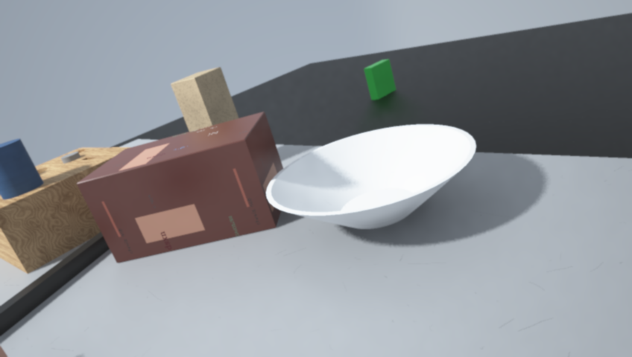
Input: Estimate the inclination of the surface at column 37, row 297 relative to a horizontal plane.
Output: 90 deg.
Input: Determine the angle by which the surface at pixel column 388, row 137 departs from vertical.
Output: 50 deg.
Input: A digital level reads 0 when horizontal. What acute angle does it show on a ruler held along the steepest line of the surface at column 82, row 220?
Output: 90 deg.
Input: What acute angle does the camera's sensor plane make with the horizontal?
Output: 70 deg.
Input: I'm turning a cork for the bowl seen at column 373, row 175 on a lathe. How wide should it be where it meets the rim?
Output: 161 millimetres.
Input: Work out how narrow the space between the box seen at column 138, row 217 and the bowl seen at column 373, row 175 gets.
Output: 8 millimetres.
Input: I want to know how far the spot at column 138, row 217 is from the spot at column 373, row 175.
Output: 216 millimetres.
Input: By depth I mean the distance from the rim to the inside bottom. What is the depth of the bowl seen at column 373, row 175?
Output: 39 millimetres.
